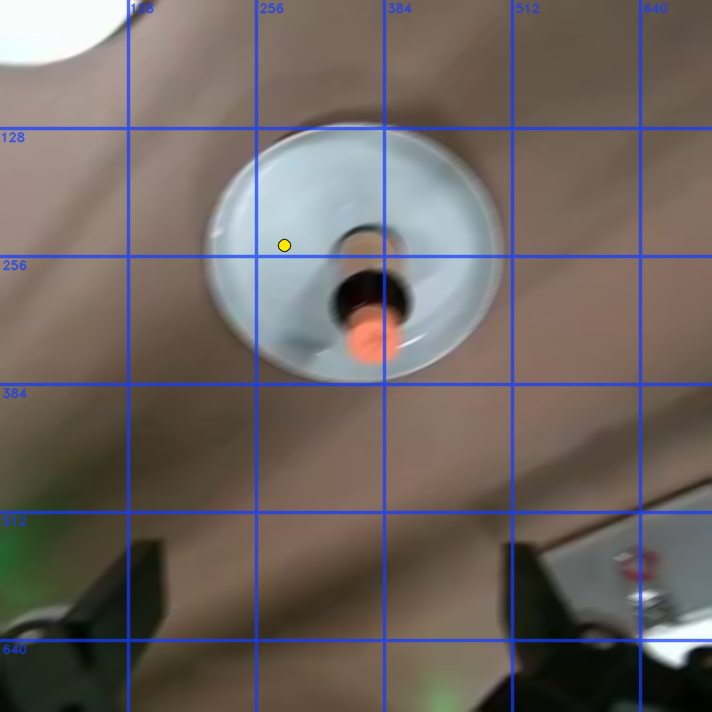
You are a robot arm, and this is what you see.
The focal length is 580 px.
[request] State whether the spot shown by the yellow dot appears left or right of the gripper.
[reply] left
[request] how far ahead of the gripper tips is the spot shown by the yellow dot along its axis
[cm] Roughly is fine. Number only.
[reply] 23
